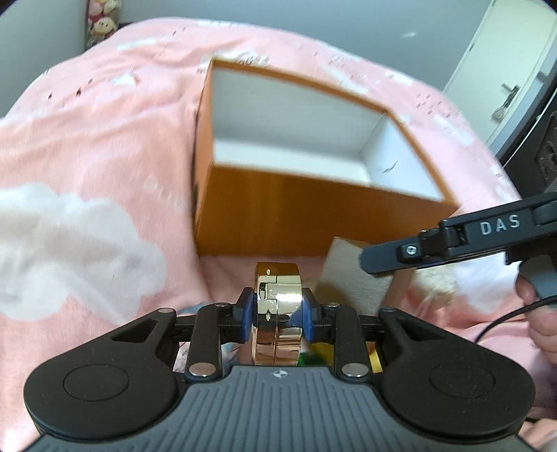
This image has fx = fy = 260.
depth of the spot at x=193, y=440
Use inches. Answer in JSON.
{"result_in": 1.4}
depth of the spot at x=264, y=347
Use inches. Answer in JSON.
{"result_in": 5.1}
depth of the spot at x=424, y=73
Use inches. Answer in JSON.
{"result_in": 76.3}
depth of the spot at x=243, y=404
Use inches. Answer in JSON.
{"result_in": 1.9}
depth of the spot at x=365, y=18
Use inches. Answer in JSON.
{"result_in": 60.0}
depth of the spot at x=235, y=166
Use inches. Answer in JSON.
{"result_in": 6.2}
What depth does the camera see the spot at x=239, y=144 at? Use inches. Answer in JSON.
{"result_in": 14.3}
